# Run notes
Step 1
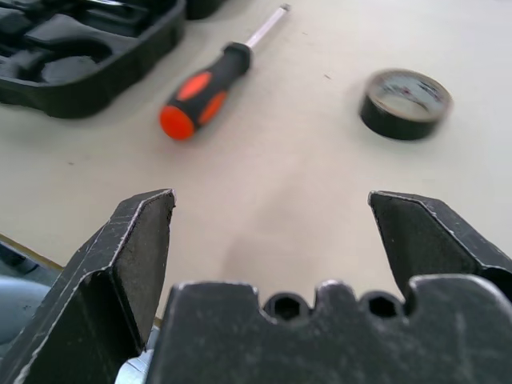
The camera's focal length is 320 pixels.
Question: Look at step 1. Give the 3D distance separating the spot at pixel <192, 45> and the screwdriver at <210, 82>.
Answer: approximately 3.2 in

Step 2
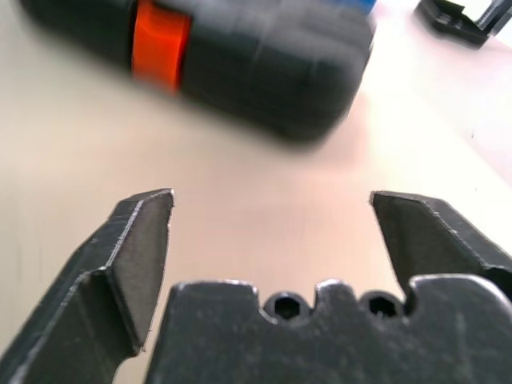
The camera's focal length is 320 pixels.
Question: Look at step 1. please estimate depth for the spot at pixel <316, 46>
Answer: approximately 9.9 in

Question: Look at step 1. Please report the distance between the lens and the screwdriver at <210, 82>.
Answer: approximately 7.4 in

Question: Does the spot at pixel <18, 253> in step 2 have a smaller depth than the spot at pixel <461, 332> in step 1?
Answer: no

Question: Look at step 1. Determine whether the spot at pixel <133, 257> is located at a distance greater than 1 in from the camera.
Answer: yes

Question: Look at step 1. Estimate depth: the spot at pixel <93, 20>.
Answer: approximately 9.5 in

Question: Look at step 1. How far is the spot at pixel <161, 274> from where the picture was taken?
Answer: approximately 3.4 in

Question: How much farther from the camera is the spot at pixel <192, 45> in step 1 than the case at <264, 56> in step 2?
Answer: 3.1 in

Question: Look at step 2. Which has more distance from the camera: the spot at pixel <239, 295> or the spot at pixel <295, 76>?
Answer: the spot at pixel <295, 76>

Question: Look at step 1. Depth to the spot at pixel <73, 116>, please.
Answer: approximately 7.7 in

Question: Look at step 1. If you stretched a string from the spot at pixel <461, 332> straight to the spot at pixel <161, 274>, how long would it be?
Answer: approximately 2.7 in

